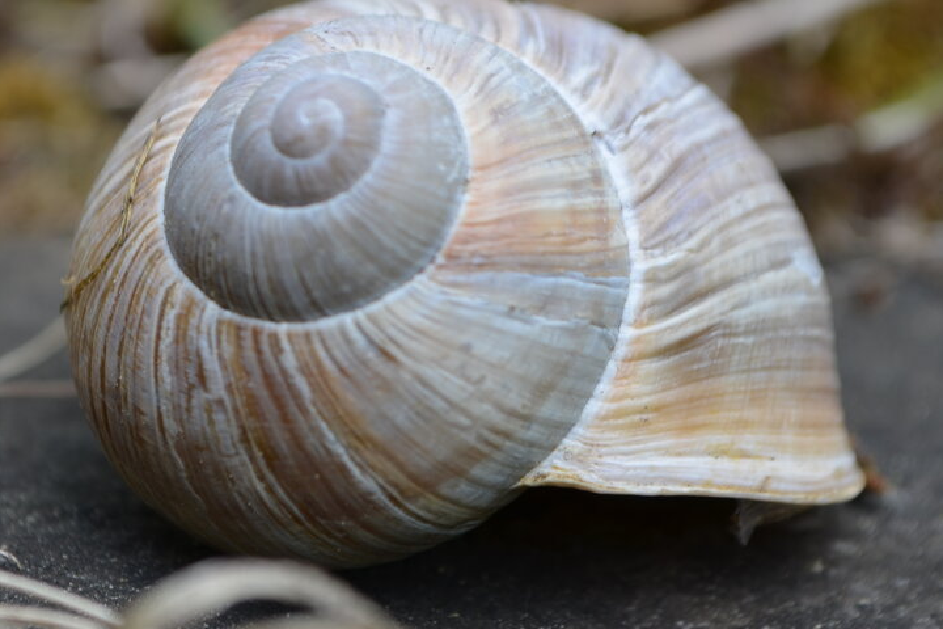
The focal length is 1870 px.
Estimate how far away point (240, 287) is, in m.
0.092
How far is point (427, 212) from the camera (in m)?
0.092
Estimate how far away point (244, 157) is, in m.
0.092
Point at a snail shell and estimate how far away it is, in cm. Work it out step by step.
Pixel: (447, 286)
Opposite edges: (76, 266), (824, 298)
Size in pixels = sqrt((824 - 76)^2 + (298 - 266)^2) = 749 px
Real size ≈ 3.8 cm
Distance from the camera = focal length * real size / size in pixels = 1870 * 3.8 / 749 = 9.5 cm
